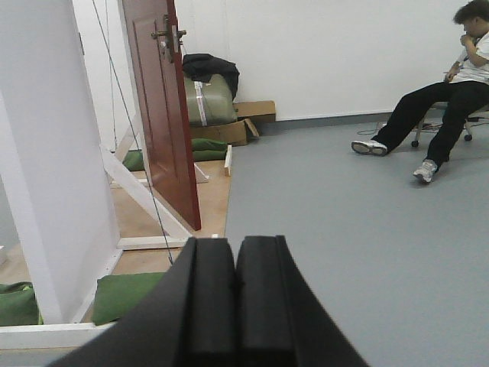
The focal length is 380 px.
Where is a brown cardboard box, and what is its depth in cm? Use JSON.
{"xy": [260, 111], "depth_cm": 390.4}
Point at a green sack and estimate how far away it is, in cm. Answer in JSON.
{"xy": [19, 310], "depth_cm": 136.6}
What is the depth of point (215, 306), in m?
0.088
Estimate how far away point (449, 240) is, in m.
1.816
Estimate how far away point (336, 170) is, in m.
2.840
